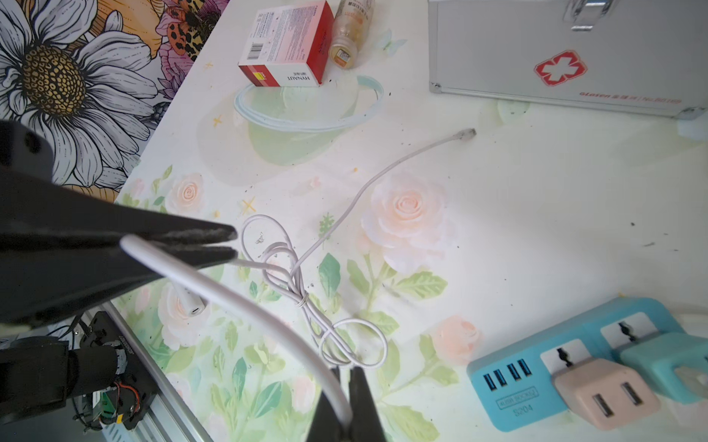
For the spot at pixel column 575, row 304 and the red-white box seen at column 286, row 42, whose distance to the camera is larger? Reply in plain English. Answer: The red-white box seen at column 286, row 42 is deeper.
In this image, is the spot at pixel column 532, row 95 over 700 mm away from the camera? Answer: no
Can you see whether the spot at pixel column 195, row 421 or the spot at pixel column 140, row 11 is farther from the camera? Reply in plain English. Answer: That would be the spot at pixel column 140, row 11.
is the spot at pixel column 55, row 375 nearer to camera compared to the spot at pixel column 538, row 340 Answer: no
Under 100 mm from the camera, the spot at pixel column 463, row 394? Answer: no
